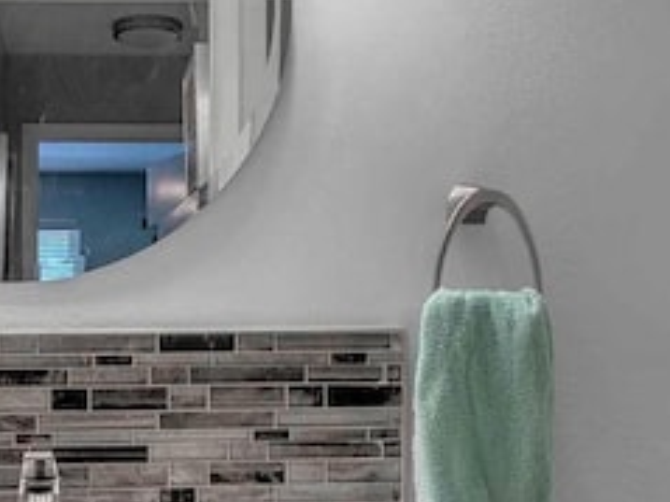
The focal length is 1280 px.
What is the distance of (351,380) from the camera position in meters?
1.67

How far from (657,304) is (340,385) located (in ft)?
1.44

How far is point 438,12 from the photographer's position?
5.70 feet

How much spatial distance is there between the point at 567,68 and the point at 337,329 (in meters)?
0.46

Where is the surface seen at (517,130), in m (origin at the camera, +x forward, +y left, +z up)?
(1.75, -0.23, 0.15)

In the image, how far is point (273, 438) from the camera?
164cm

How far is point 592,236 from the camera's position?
1.77 metres

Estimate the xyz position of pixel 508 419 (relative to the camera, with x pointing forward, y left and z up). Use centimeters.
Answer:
(156, -20, -20)

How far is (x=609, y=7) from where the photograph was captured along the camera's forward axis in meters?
1.79

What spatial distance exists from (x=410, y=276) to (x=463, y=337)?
17 centimetres

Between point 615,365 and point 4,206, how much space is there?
83cm

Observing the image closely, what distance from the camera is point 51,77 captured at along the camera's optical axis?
5.37 feet

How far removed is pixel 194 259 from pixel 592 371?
0.55 metres

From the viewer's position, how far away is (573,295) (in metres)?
1.75

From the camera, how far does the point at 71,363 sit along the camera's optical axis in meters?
1.59

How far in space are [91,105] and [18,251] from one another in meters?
0.21

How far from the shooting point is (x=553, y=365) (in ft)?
5.47

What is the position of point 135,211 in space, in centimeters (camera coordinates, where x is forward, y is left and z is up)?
(163, 25, 5)
